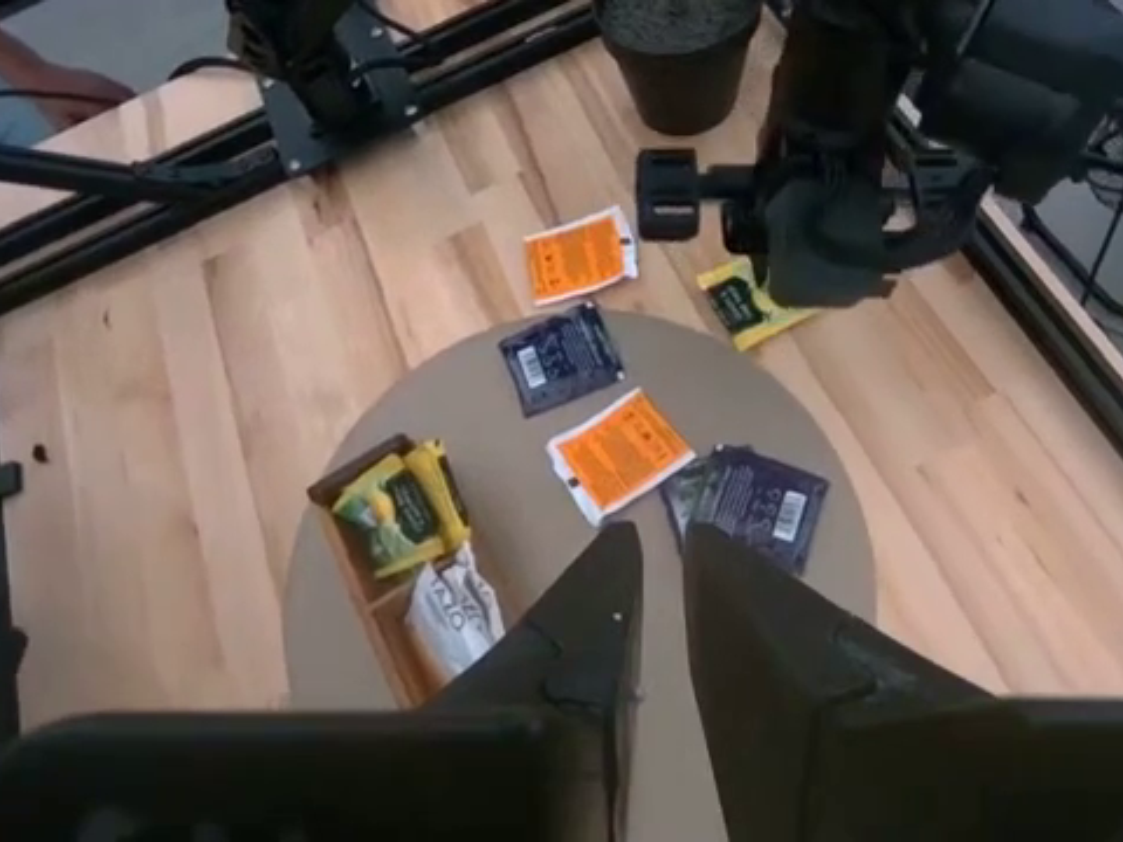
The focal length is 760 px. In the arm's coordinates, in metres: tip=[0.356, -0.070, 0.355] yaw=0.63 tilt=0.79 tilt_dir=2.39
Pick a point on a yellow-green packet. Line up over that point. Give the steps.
Yellow-green packet: at (749, 314)
Going straight down, the gripper lands at: (731, 709)
Offset right in the picture ≈ 0.031 m
Offset up in the picture ≈ 0.257 m
Picture right, in the arm's axes = (cos(yaw), sin(yaw)) = (cos(0.63), sin(0.63)) = (0.808, 0.589)
Picture up, in the arm's axes = (-sin(yaw), cos(yaw)) = (-0.589, 0.808)
Move = offset right × picture right + offset up × picture up = 0.031 × (0.808, 0.589) + 0.257 × (-0.589, 0.808) = (-0.126, 0.226) m
New position = tip + move = (0.356, -0.070) + (-0.126, 0.226) = (0.230, 0.156) m
Distance to move = √((-0.126)² + 0.226²) = 0.259 m
Lined up to begin with (within 0.02 m)? 0.259 ≥ 0.02, so no
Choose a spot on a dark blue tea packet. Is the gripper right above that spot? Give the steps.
Dark blue tea packet: at (562, 359)
Going straight down, the gripper lands at: (731, 709)
Offset right in the picture ≈ -0.101 m
Offset up in the picture ≈ 0.232 m
Picture right, in the arm's axes = (cos(yaw), sin(yaw)) = (cos(0.63), sin(0.63)) = (0.808, 0.589)
Picture up, in the arm's axes = (-sin(yaw), cos(yaw)) = (-0.589, 0.808)
Move = offset right × picture right + offset up × picture up = -0.101 × (0.808, 0.589) + 0.232 × (-0.589, 0.808) = (-0.218, 0.128) m
New position = tip + move = (0.356, -0.070) + (-0.218, 0.128) = (0.138, 0.058) m
Distance to move = √((-0.218)² + 0.128²) = 0.253 m
Lined up (within 0.02 m)? 0.253 ≥ 0.02, so no
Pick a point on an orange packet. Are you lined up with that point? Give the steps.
Orange packet: at (625, 452)
Going straight down, the gripper lands at: (731, 709)
Offset right in the picture ≈ -0.057 m
Offset up in the picture ≈ 0.159 m
Picture right, in the arm's axes = (cos(yaw), sin(yaw)) = (cos(0.63), sin(0.63)) = (0.808, 0.589)
Picture up, in the arm's axes = (-sin(yaw), cos(yaw)) = (-0.589, 0.808)
Move = offset right × picture right + offset up × picture up = -0.057 × (0.808, 0.589) + 0.159 × (-0.589, 0.808) = (-0.140, 0.095) m
New position = tip + move = (0.356, -0.070) + (-0.140, 0.095) = (0.216, 0.025) m
Distance to move = √((-0.140)² + 0.095²) = 0.169 m
Lined up (within 0.02 m)? 0.169 ≥ 0.02, so no
